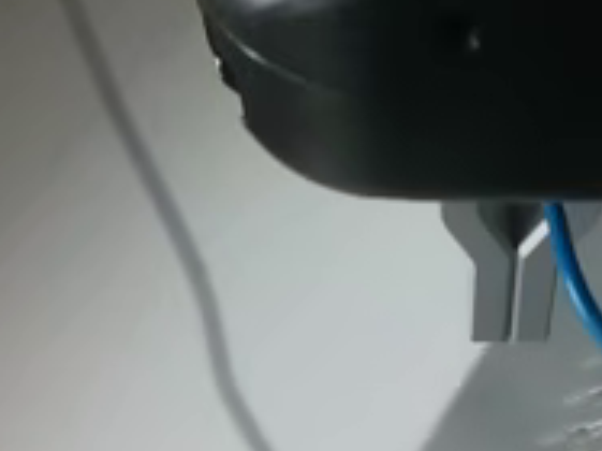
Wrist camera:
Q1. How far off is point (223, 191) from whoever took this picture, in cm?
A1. 56.4 centimeters

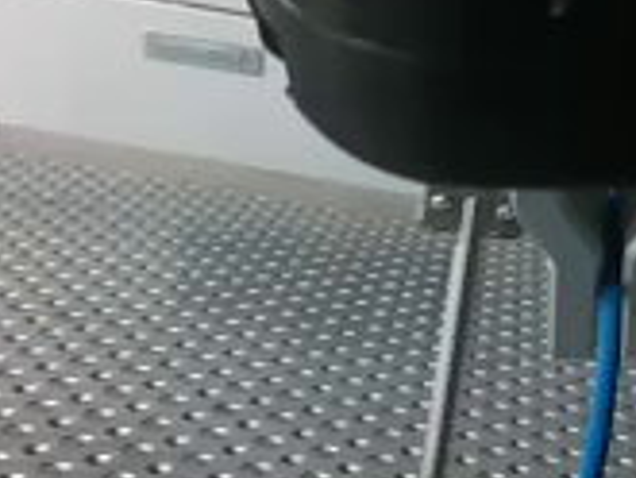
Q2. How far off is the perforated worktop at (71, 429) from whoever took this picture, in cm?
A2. 41.8 centimeters

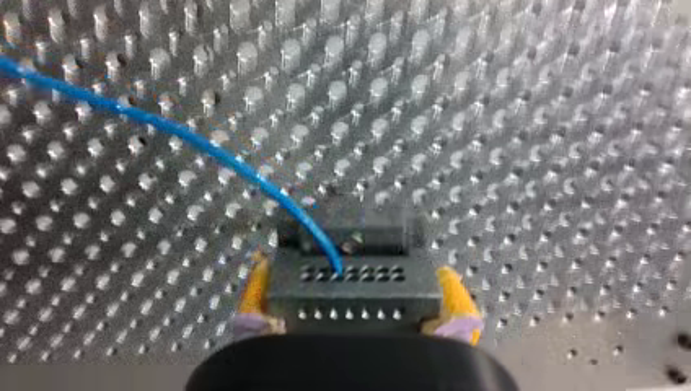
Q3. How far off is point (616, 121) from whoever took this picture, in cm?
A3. 24.6 centimeters

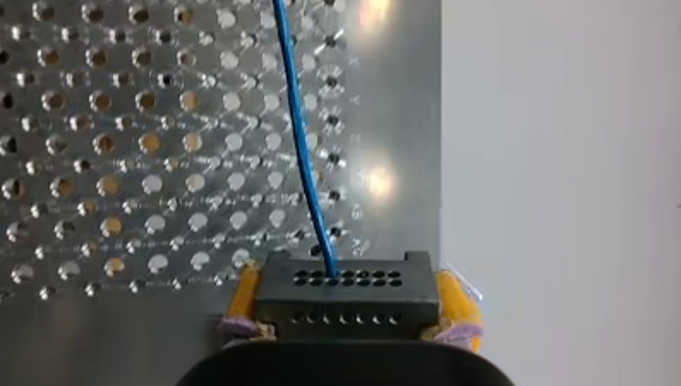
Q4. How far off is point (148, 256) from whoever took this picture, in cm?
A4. 25.4 centimeters

